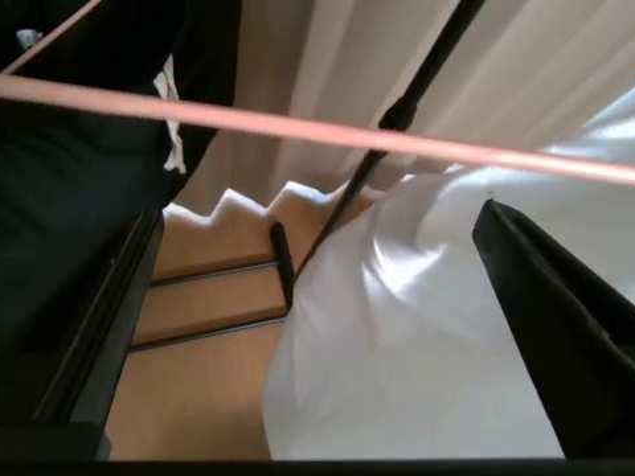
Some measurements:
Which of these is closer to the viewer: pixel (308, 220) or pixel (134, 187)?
Pixel (134, 187).

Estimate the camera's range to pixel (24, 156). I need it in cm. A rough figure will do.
26cm.

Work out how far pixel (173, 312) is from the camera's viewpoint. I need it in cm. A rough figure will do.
113cm.

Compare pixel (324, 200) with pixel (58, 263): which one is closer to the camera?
Pixel (58, 263).

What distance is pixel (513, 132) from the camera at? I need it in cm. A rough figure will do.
105cm.

